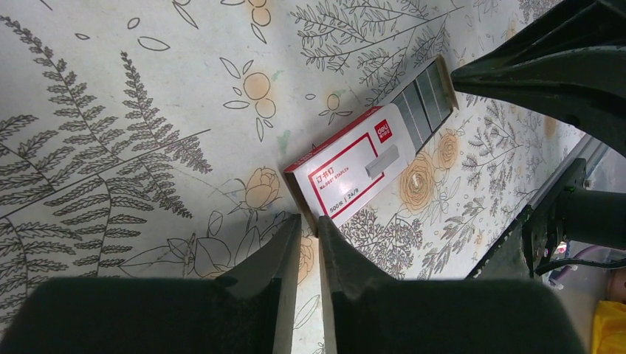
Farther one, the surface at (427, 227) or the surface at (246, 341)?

surface at (427, 227)

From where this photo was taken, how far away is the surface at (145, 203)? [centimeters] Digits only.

11.1

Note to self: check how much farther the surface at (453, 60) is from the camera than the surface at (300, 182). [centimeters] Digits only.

8.5

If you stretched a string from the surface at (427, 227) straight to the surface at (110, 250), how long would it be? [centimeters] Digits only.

18.9

